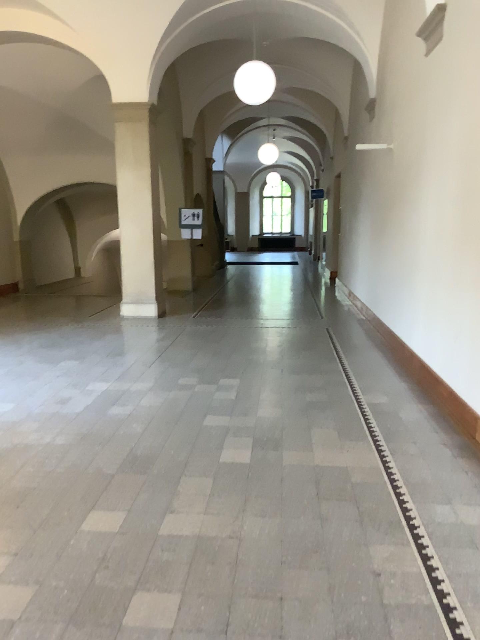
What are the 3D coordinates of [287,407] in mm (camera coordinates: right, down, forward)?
(402, 782, 4395)

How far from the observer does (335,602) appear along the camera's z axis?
84.3 inches

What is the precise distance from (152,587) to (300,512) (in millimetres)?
906

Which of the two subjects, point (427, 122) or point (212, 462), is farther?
point (427, 122)

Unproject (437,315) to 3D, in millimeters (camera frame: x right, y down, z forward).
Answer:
(1635, 17, 4375)

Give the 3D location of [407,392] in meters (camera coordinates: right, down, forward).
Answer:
(1.49, 0.70, 4.69)

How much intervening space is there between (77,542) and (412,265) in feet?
12.2

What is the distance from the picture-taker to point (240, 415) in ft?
13.9

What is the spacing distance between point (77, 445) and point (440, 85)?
154 inches

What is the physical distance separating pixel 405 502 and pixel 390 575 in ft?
2.16

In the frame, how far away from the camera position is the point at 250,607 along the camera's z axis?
2.12 m

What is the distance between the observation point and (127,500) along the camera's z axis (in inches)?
116

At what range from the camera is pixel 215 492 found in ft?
9.94

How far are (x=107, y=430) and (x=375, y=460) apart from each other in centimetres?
192

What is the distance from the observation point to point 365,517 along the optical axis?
9.05 ft

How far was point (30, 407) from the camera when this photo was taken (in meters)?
4.40

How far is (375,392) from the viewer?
15.5ft

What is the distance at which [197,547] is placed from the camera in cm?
251

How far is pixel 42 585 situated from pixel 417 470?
221cm
